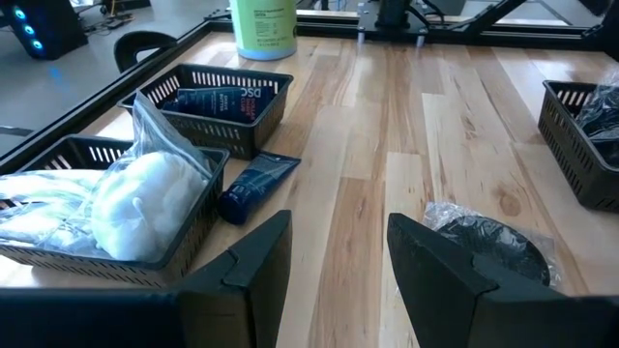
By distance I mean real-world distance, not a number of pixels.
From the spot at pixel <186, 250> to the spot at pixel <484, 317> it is 0.197 m.
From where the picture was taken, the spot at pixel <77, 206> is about 0.193 m away.
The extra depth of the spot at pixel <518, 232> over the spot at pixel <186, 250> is 0.034 m.
